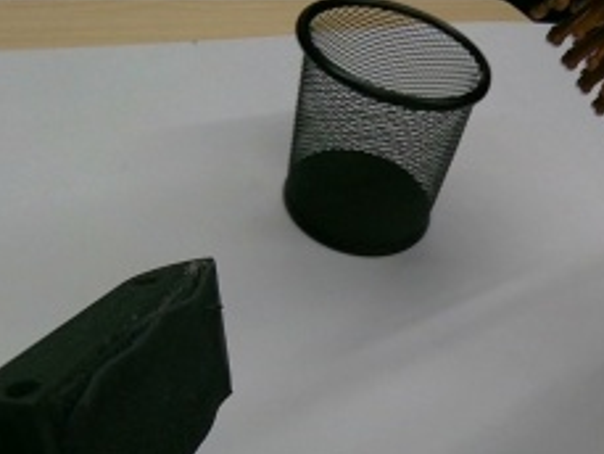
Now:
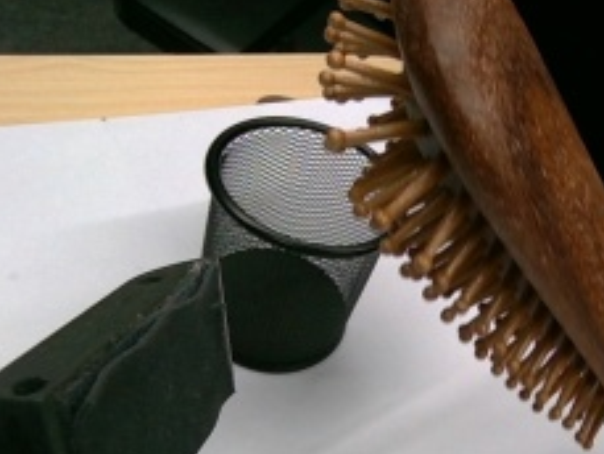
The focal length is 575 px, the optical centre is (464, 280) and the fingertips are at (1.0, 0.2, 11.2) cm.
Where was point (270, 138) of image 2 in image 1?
[355, 15]
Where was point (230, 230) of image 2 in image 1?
[325, 91]
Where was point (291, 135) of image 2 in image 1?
[374, 14]
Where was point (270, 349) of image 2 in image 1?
[360, 231]
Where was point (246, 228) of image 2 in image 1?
[342, 82]
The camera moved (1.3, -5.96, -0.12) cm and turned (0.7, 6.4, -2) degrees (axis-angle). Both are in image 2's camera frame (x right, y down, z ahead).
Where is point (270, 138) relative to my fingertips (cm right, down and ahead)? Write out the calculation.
In image 1: (355, 15)
Lens distortion: small
Without the rotation = (355, 15) rotated by (-0.7, -6.4, 2) degrees = (297, 12)
Parallax in y = 12 - 138 = -126 px
Pixels from centre = 12 - 280 = -268 px
Depth = (focal length * move down - pixels from centre * move ahead) / parallax = (575 * (-5.96) - (-268) * (-0.12)) / (-126) = (-3427 - 32.16) / (-126) = -3459.16 / (-126) = 27.5 cm
Right of the camera = (x - centre x) * depth / focal length = (270 - 464) * 27.5 / 575 = -9.3 cm
Down from the camera = (y - centre y) * depth / focal length = (138 - 280) * 27.5 / 575 = -6.8 cm
From the fingertips = (right, down, depth) - fingertips = (-9.3, -6.8, 27.5) - (1.0, 0.2, 11.2) = (-10.3, -7.0, 16.3) cm
Between the fingers? no
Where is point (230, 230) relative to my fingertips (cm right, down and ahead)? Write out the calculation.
In image 1: (325, 91)
Lens distortion: small
Without the rotation = (325, 91) rotated by (-0.7, -6.4, 2) degrees = (262, 87)
Parallax in y = 87 - 230 = -143 px
Pixels from centre = 87 - 280 = -193 px
Depth = (focal length * move down - pixels from centre * move ahead) / parallax = (575 * (-5.96) - (-193) * (-0.12)) / (-143) = (-3427 - 23.16) / (-143) = -3450.16 / (-143) = 24.1 cm
Right of the camera = (x - centre x) * depth / focal length = (230 - 464) * 24.1 / 575 = -9.8 cm
Down from the camera = (y - centre y) * depth / focal length = (230 - 280) * 24.1 / 575 = -2.1 cm
From the fingertips = (right, down, depth) - fingertips = (-9.8, -2.1, 24.1) - (1.0, 0.2, 11.2) = (-10.8, -2.3, 12.9) cm
Between the fingers? no
